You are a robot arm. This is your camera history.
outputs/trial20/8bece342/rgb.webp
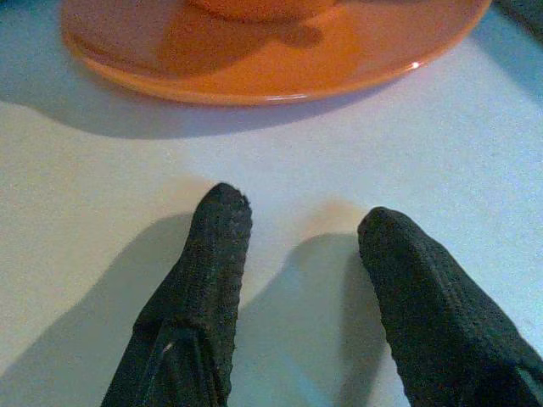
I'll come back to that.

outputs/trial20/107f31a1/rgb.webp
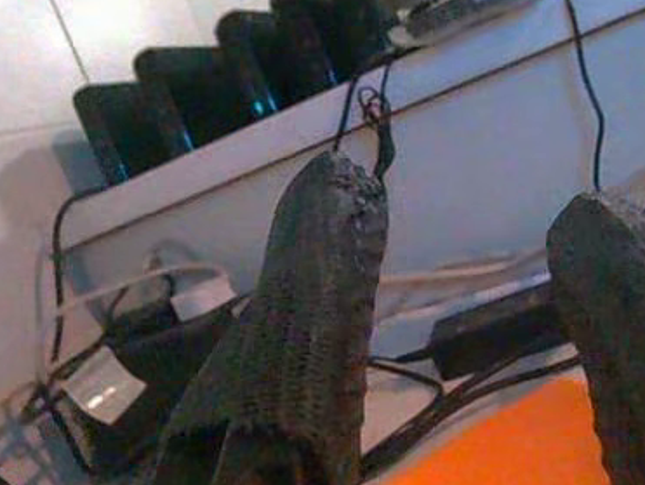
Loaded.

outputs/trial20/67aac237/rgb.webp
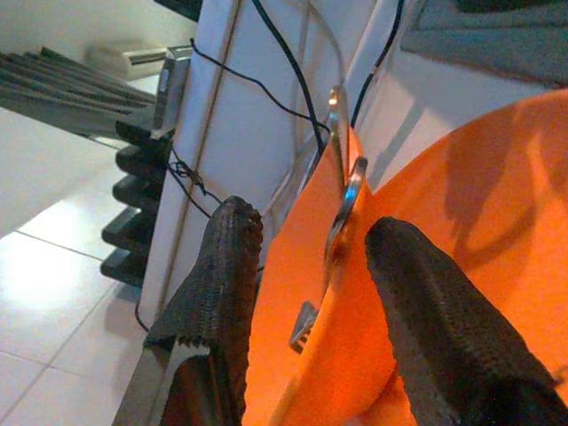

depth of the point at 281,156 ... 52.6 centimetres
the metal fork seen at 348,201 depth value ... 9.6 centimetres
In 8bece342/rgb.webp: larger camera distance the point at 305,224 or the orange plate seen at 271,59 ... the orange plate seen at 271,59
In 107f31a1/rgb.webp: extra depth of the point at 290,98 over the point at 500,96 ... 16.3 centimetres
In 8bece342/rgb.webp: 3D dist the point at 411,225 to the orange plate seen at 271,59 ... 10.7 centimetres
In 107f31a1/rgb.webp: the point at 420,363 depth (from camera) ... 55.9 centimetres
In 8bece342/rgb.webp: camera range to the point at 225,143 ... 13.4 centimetres
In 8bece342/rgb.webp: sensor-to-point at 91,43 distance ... 14.3 centimetres
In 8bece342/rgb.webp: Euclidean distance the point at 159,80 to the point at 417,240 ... 11.2 centimetres
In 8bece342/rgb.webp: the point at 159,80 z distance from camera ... 13.4 centimetres
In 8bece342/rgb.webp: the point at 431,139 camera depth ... 13.9 centimetres
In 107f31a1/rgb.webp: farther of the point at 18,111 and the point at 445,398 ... the point at 18,111
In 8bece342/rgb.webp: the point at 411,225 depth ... 8.6 centimetres
